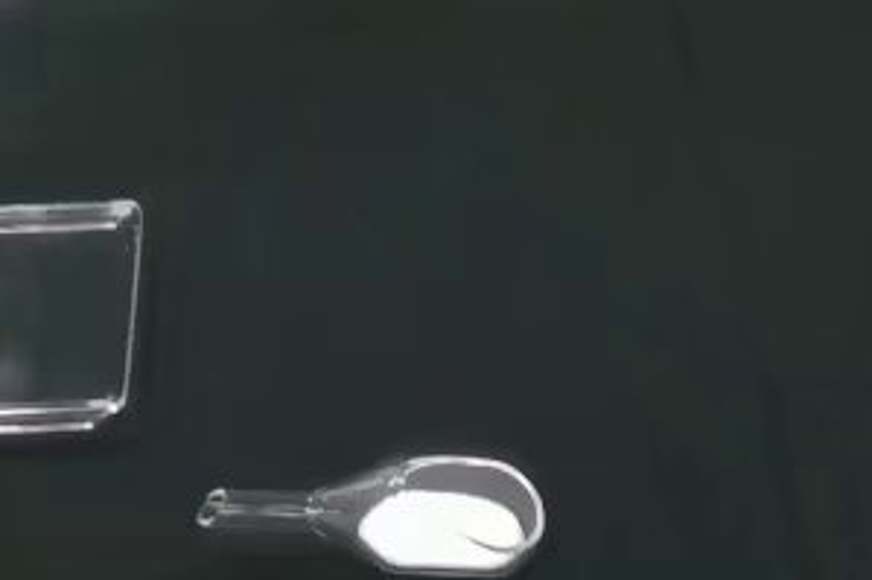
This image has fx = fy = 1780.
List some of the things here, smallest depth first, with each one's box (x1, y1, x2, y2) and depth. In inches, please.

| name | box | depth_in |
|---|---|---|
| white powder | [359, 490, 525, 571] | 21.8 |
| clear glass weighing scoop | [198, 455, 545, 577] | 21.9 |

